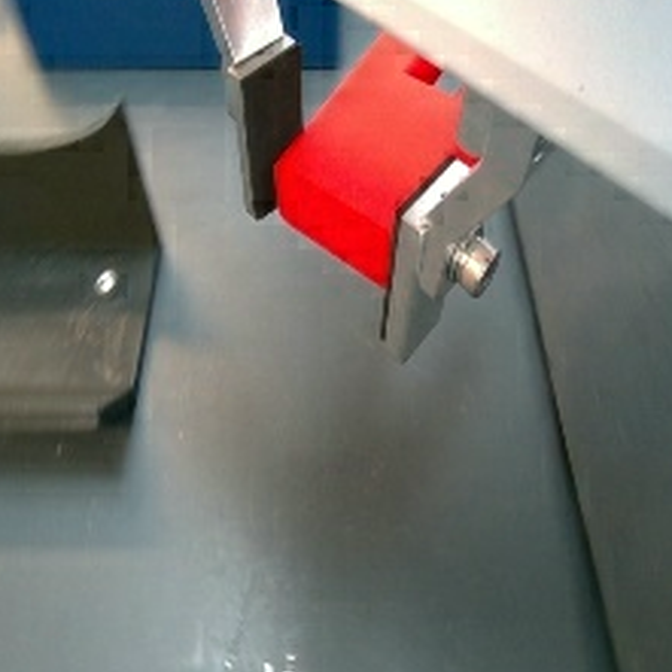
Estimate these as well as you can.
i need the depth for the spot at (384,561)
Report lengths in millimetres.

202 mm

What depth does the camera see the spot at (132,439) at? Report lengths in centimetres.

22.1 cm

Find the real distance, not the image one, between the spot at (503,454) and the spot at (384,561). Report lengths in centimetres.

6.9 cm

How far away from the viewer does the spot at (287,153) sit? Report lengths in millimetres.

150 mm

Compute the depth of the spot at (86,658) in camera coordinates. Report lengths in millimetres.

180 mm

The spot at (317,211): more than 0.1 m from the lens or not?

Yes

